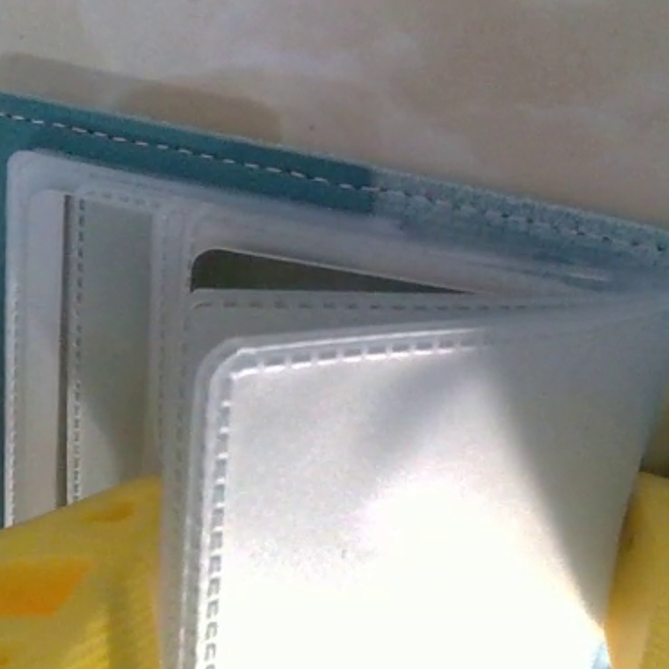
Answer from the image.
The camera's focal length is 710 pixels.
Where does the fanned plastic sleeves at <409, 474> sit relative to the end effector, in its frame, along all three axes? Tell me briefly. The move is 0.001 m right, 0.021 m up and 0.015 m back.
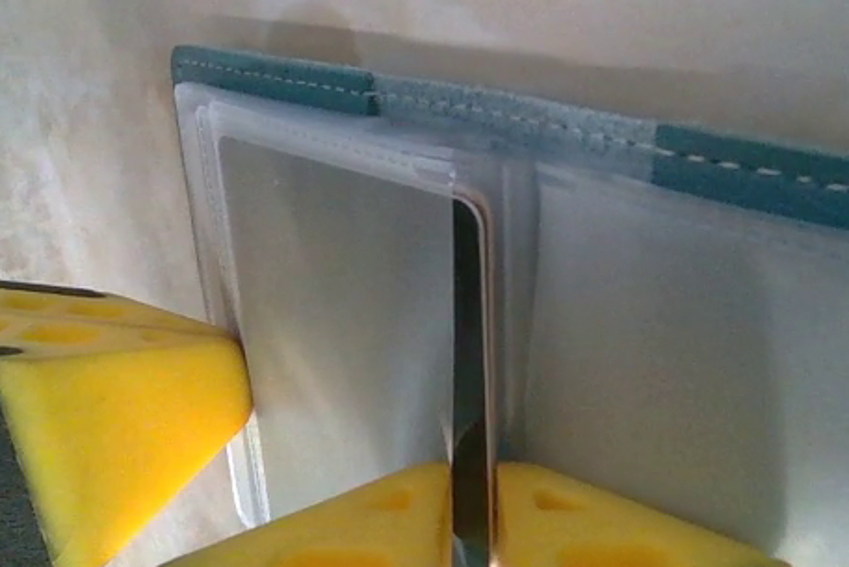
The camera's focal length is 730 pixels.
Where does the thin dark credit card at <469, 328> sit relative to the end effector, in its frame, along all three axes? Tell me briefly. The move is 0.001 m left, 0.022 m up and 0.006 m forward.
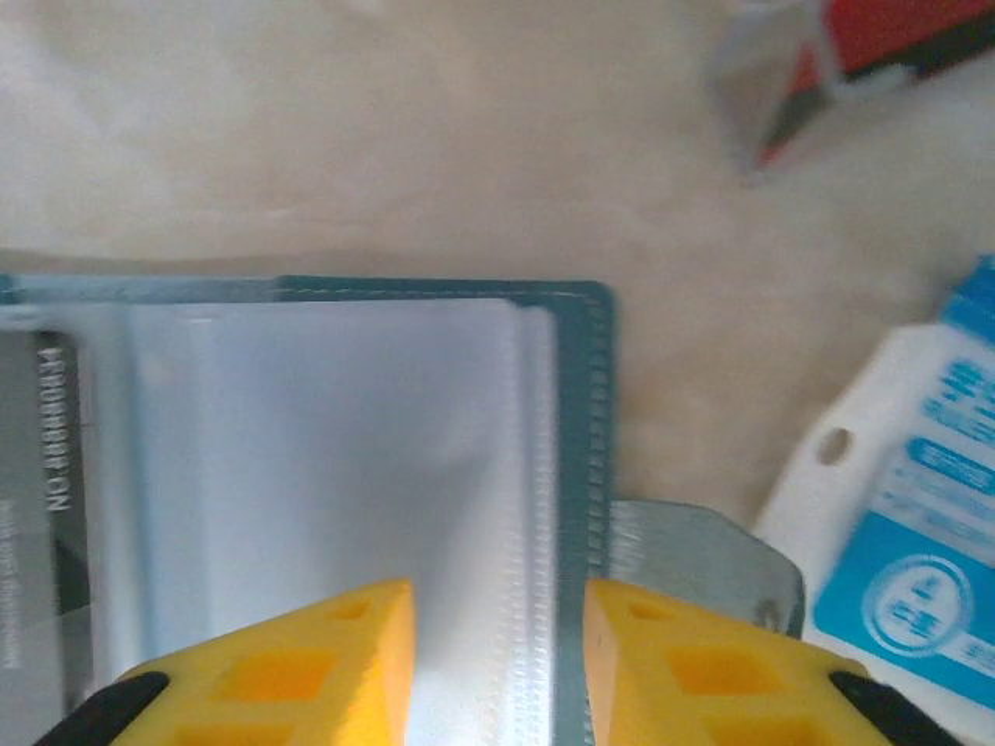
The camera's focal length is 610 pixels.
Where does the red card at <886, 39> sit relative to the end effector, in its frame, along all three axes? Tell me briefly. The move is 0.057 m right, 0.079 m up and 0.033 m forward.
